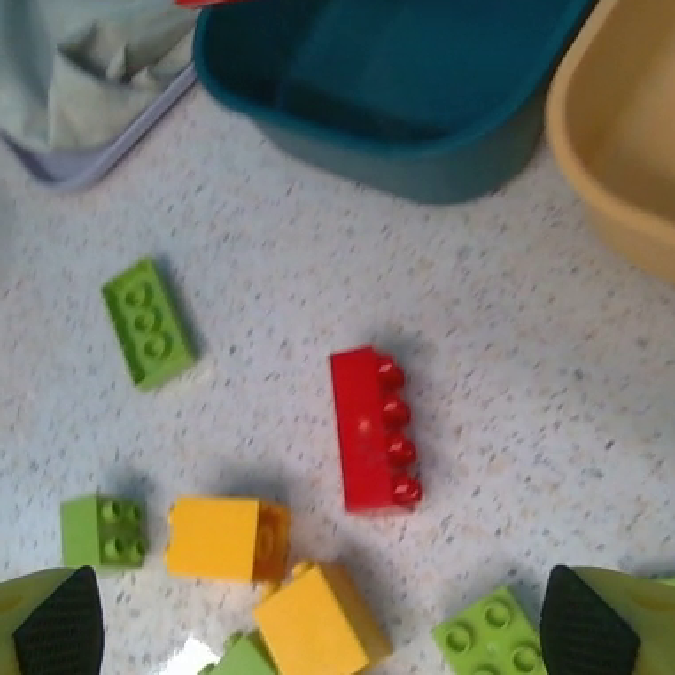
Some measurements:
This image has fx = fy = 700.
**Question:** What is the projected distance from the fingertips to the yellow lego at 321,635 along the approach direction?
**Answer:** 10.7 cm

**Question:** Forward distance along the gripper's axis, fingertips to the small green brick at 491,647?
**Answer:** 9.8 cm

**Question:** If I wanted my jaws lined up with the yellow lego at 321,635, how far would I slide sideways?
**Answer:** 0.2 cm right

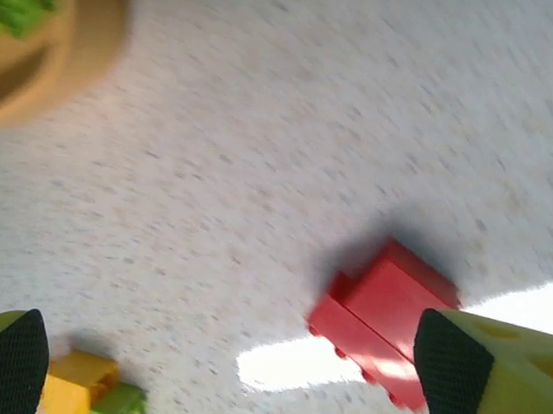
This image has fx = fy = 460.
**Question:** What is the projected distance from the fingertips to the yellow-orange lego at 80,378 along the approach direction?
**Answer:** 13.5 cm

**Question:** If I wanted my jaws lined up with the yellow-orange lego at 80,378, how far would I slide sideways?
**Answer:** 9.5 cm left

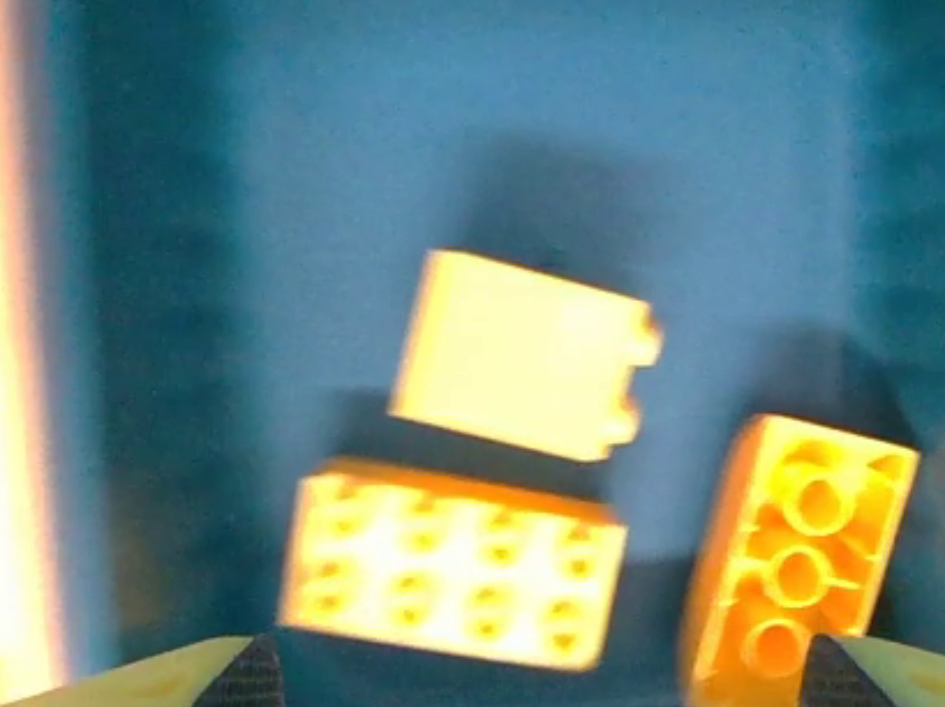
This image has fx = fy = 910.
**Question:** What is the projected distance from the fingertips to the yellow-orange lego at 809,511 along the approach direction?
**Answer:** 8.5 cm

**Question:** If I wanted my jaws lined up with the yellow-orange lego at 809,511, how far would I slide sideways?
**Answer:** 5.7 cm right

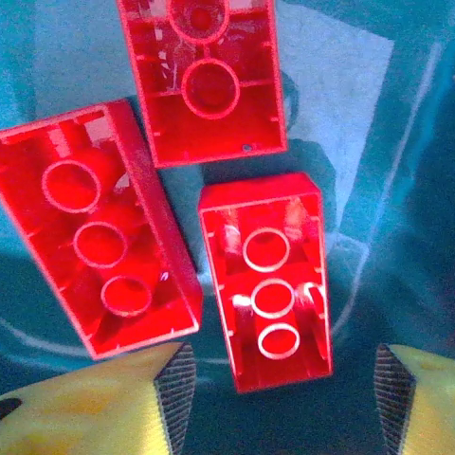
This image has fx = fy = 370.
**Question:** What is the projected distance from the fingertips to the red lego at 72,175 along the approach direction?
**Answer:** 1.9 cm

**Question:** If I wanted my jaws lined up with the red lego at 72,175, how far would I slide sideways?
**Answer:** 5.4 cm left

